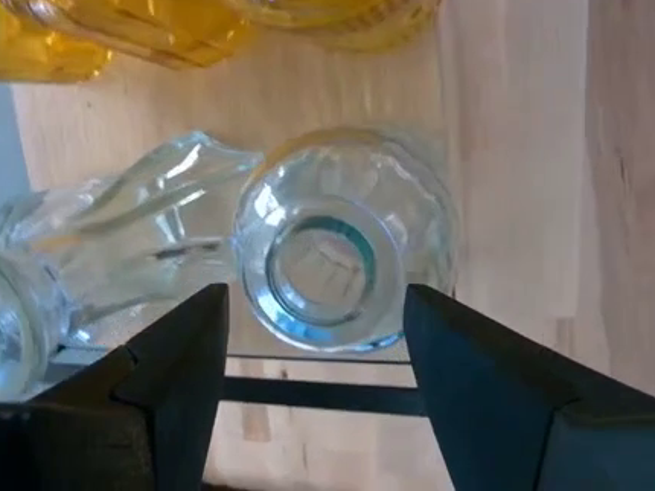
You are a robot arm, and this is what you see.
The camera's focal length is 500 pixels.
| required lateral move for the amber vases near x=95, y=5 | Left. |
| the amber vases near x=95, y=5 depth along approach from the jaw tips | 1.9 inches. |
